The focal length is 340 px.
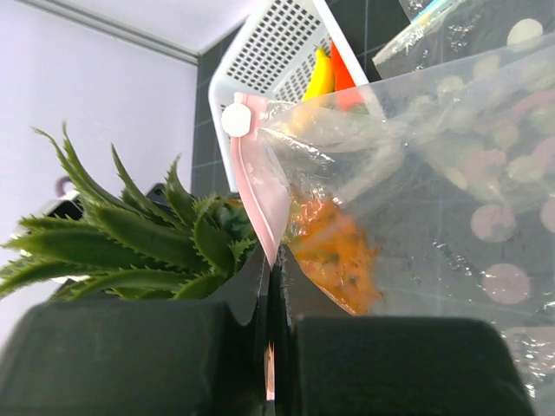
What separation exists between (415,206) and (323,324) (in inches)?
13.25

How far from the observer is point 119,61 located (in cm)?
81.8

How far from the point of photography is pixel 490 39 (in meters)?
0.34

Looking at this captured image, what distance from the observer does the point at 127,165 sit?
2.728 ft

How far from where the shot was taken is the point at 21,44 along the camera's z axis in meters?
0.70

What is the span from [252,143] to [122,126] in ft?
2.53

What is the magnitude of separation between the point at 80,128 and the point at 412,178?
741 millimetres

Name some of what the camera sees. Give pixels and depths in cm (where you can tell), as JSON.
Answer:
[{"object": "bag", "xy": [451, 191], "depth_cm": 33.8}, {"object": "red pepper", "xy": [341, 69]}]

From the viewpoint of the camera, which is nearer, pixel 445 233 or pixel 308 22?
pixel 445 233

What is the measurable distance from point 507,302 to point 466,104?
192 mm

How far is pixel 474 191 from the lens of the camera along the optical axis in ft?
1.07

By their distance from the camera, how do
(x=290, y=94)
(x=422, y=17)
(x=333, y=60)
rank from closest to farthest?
1. (x=422, y=17)
2. (x=333, y=60)
3. (x=290, y=94)

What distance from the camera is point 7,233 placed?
0.68 meters

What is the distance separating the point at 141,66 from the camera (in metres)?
0.85

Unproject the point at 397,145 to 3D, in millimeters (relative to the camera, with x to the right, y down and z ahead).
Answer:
(116, -61, 332)

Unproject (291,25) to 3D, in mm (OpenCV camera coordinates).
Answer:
(20, -286, 530)

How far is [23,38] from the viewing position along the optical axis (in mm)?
701
